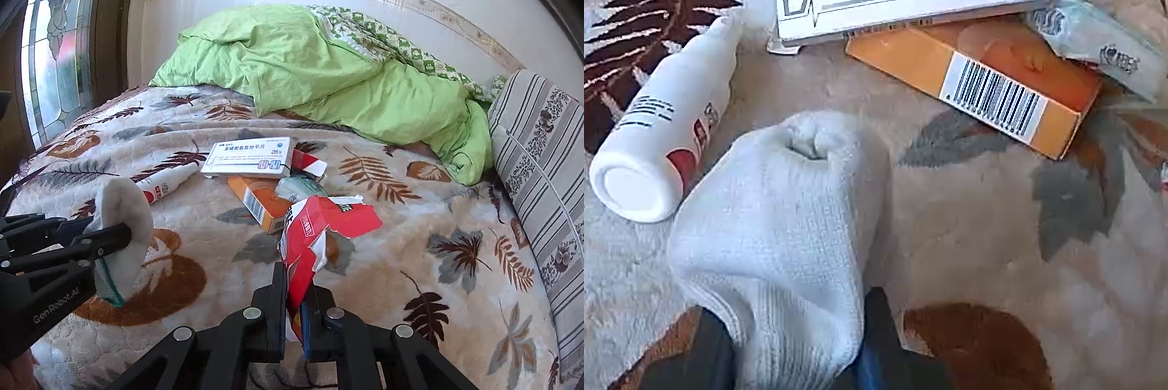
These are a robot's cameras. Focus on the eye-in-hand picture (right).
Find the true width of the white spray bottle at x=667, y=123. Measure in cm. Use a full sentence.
Side to side, the width of the white spray bottle at x=667, y=123 is about 2.8 cm.
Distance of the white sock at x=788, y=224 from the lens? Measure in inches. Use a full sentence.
The white sock at x=788, y=224 appears at a camera distance of 3.9 in.
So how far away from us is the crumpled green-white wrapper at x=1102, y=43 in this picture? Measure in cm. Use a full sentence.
Looking through the camera, the crumpled green-white wrapper at x=1102, y=43 is about 21.0 cm away.
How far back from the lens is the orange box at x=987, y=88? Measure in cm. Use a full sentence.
Looking through the camera, the orange box at x=987, y=88 is about 23.0 cm away.
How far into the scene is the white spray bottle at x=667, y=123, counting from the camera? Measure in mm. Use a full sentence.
From the viewpoint of this photo, the white spray bottle at x=667, y=123 is 188 mm away.
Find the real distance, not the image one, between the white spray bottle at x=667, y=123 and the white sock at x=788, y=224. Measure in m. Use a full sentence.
The white sock at x=788, y=224 lies at a distance from the white spray bottle at x=667, y=123 of about 0.100 m.
